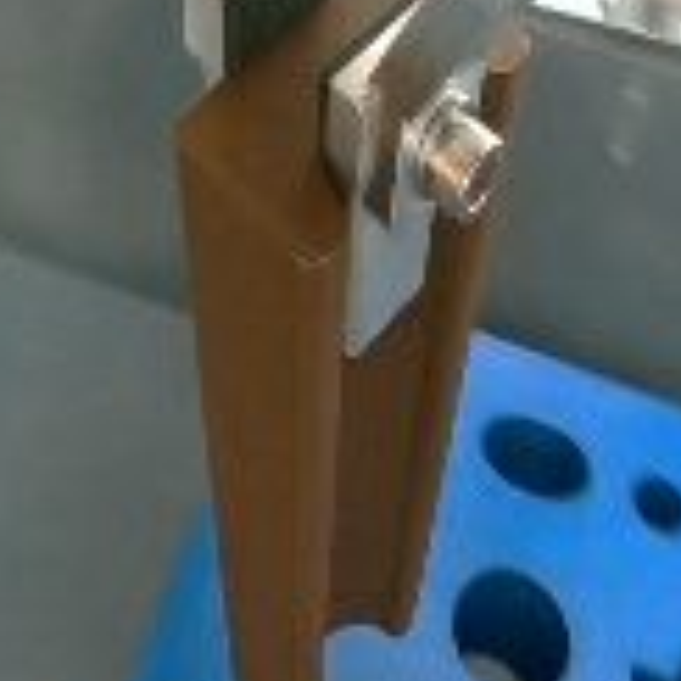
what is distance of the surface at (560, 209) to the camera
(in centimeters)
about 39.4 cm
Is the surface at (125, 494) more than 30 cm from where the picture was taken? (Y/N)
Y
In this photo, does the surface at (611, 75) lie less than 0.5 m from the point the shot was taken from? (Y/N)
Y
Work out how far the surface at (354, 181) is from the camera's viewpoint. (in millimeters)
about 123 mm
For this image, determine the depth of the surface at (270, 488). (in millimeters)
about 160 mm
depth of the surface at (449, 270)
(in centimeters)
about 16.2 cm
